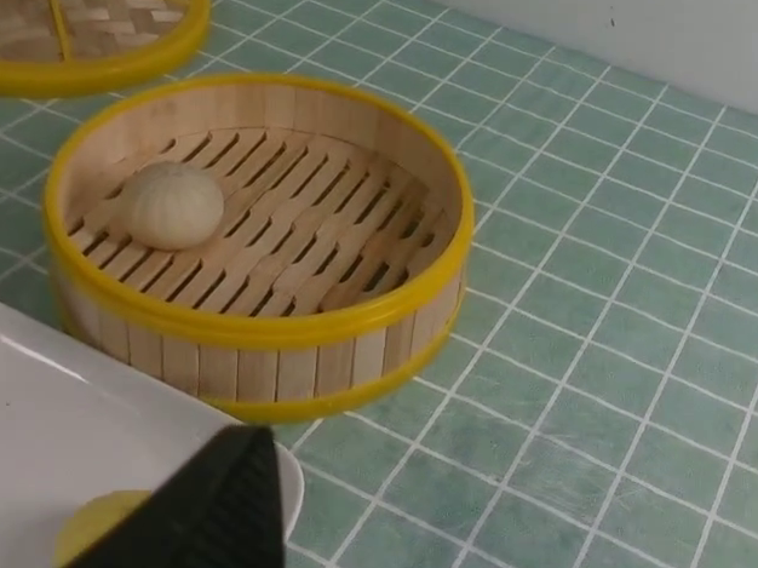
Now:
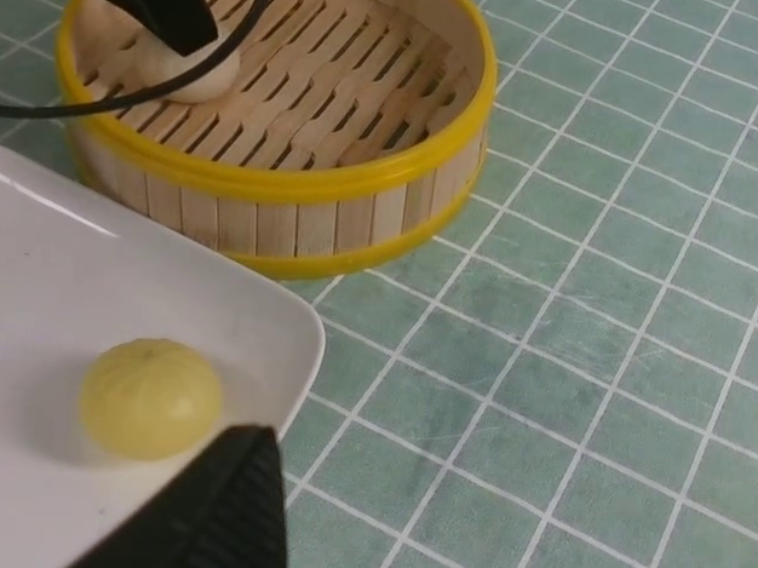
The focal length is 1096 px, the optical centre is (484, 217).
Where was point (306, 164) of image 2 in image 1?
[287, 309]
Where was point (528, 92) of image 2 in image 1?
[505, 231]
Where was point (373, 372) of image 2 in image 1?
[353, 518]
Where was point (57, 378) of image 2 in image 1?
[34, 532]
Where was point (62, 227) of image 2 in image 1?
[43, 376]
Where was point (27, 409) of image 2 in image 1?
[2, 566]
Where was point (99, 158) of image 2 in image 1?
[82, 307]
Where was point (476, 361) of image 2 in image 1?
[456, 505]
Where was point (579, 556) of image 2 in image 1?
out of view
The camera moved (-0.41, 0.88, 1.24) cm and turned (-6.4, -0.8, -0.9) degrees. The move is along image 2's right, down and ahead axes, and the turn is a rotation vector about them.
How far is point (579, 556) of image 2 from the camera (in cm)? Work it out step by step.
Match in image 1: out of view, so can't triangulate
Estimated depth ≈ 46.2 cm
